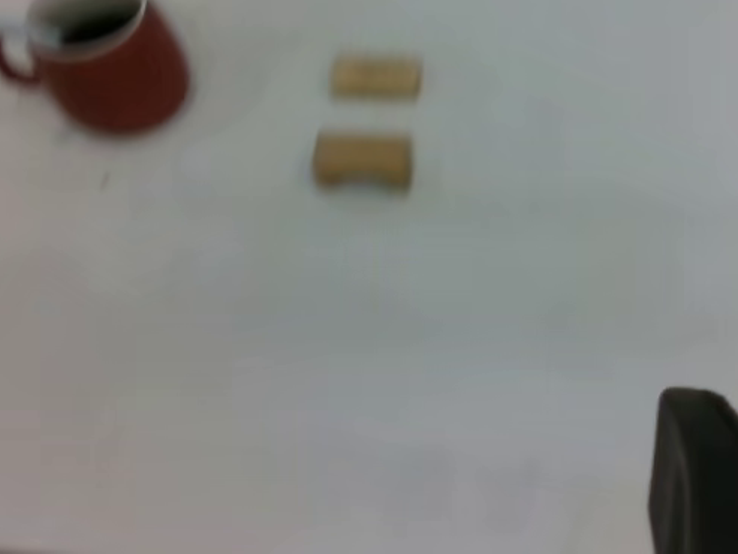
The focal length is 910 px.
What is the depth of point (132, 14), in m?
0.62
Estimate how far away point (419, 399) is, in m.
0.54
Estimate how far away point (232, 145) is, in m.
0.64
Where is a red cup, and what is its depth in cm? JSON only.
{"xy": [105, 51], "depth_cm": 56.9}
